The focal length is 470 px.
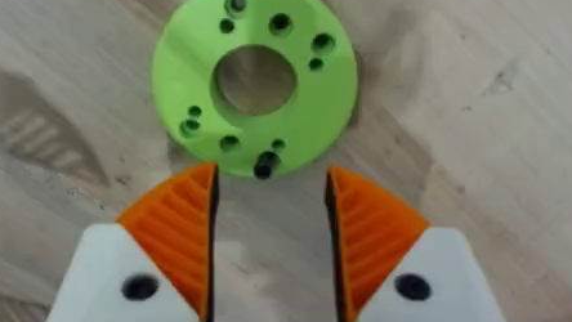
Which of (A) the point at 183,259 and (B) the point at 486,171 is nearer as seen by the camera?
(A) the point at 183,259

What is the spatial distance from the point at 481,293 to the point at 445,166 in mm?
121

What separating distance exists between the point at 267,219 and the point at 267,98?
0.069m

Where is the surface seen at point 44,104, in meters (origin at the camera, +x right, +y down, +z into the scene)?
(-0.116, -0.027, 0.221)

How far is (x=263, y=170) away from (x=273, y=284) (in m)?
0.092

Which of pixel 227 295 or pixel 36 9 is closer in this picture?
pixel 36 9

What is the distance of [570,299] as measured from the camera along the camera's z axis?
284 mm

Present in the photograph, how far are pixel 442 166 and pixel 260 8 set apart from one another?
123 mm

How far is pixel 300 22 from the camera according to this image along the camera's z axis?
189mm

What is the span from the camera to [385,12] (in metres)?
0.207

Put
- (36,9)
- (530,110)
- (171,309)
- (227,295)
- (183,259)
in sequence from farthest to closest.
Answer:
(227,295) → (530,110) → (36,9) → (183,259) → (171,309)

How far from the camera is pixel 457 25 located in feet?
0.692

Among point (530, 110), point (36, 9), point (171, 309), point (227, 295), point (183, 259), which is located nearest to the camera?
point (171, 309)

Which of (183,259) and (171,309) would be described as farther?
(183,259)

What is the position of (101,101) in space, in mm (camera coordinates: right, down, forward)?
(-88, -29, 221)

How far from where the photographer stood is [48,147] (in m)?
0.231

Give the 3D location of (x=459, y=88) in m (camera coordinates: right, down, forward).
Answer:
(0.080, -0.034, 0.224)

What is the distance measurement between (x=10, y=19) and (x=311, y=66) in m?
0.134

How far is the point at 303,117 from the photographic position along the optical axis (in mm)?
208

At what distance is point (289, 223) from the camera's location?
0.255m

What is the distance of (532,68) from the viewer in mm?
221

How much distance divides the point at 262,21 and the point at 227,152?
0.060 m

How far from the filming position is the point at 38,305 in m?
0.278
